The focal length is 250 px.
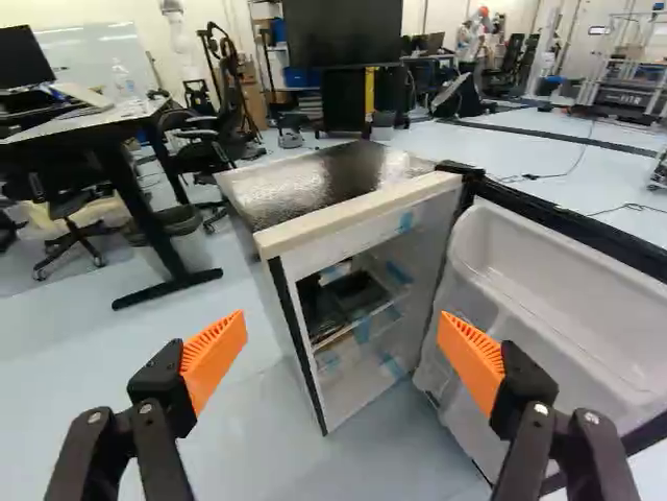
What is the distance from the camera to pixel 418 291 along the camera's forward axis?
77.9cm

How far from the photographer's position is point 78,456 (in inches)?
3.22

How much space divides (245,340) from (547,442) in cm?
17.5

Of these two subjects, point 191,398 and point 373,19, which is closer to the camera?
point 191,398

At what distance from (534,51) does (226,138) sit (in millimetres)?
7896

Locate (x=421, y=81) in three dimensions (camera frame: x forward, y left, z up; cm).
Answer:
(515.1, -162.5, 375.6)

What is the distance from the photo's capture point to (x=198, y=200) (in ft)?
7.698

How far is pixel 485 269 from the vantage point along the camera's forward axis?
0.538 meters

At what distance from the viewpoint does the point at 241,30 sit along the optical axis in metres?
3.651

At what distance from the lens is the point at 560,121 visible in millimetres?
4098

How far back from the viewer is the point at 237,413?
0.904m

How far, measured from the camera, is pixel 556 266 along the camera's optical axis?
416 millimetres

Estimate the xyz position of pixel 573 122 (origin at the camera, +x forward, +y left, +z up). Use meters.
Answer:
(4.033, -3.833, 2.318)

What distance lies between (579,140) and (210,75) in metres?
4.957

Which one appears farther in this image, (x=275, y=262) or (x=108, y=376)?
(x=108, y=376)

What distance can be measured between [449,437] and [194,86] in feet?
12.104

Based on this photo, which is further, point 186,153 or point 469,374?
point 186,153
